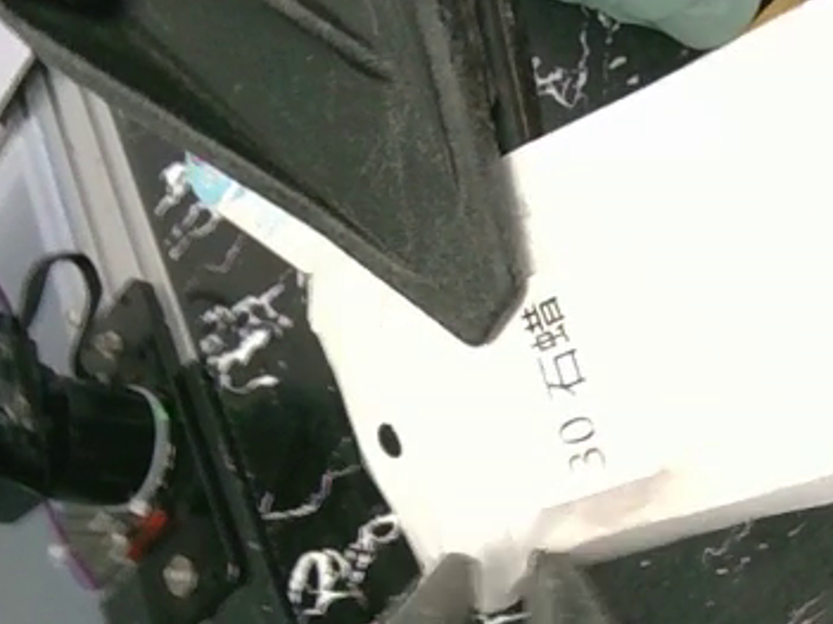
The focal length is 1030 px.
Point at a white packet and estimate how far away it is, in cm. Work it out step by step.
Pixel: (734, 326)
Edges: (560, 132), (677, 538)
Size in pixels = sqrt((677 - 560)^2 + (538 - 132)^2) = 423 px
True size: about 5.5 cm
Distance = focal length * true size / size in pixels = 1030 * 5.5 / 423 = 13.4 cm
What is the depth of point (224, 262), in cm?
52.7
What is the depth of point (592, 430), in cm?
13.7
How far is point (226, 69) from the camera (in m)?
0.139
